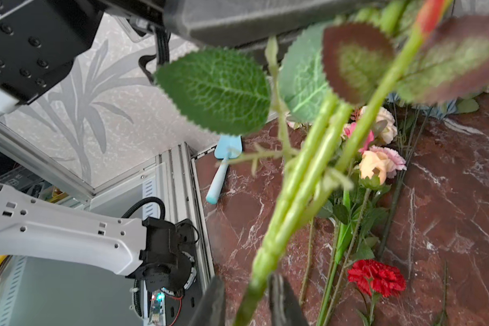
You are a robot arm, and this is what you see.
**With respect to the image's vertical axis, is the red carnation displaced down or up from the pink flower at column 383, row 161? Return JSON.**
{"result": "down"}

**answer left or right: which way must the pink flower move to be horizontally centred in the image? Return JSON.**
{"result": "left"}

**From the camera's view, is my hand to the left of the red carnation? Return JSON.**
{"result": true}

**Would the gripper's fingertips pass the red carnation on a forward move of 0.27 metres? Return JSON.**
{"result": true}

